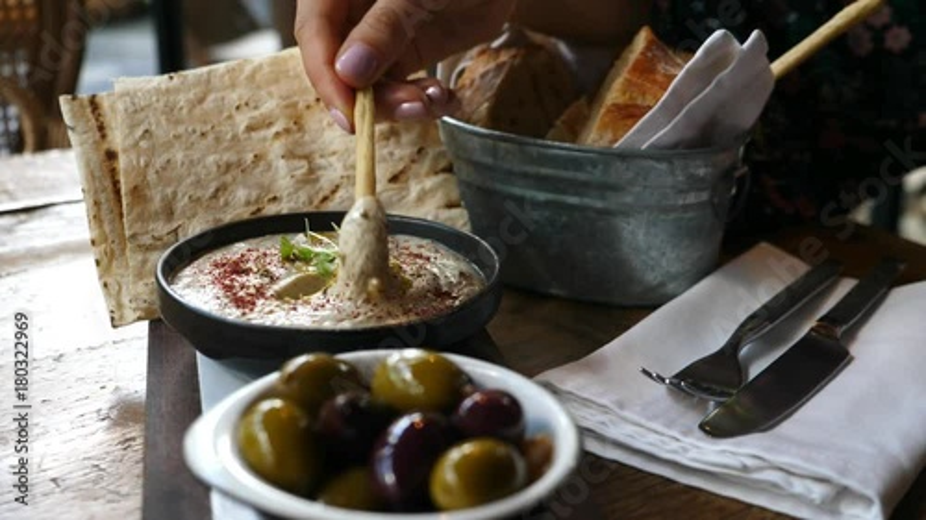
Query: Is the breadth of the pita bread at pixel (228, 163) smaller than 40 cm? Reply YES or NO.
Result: YES
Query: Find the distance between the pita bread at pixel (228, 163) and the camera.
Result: Maybe 103.3 cm.
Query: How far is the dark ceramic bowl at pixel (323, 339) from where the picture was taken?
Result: 82.6 cm from the camera.
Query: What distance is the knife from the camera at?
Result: Close to 91.8 cm.
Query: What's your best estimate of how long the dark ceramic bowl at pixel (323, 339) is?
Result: I'd put the dark ceramic bowl at pixel (323, 339) at 17.4 cm.
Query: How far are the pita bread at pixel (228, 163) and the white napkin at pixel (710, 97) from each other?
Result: ~29.8 cm
